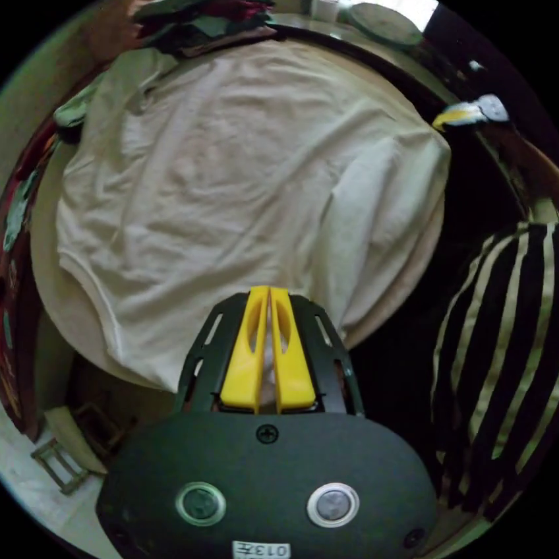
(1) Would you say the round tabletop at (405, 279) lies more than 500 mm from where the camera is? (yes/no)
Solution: No.
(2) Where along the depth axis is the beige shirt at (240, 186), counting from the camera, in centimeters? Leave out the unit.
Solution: 19.0
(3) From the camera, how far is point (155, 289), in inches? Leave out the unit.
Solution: 7.0
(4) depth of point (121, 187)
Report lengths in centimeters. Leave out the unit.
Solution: 17.7
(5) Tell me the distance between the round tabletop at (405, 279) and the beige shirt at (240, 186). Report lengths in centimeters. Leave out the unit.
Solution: 21.9
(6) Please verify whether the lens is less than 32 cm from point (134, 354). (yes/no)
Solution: Yes.
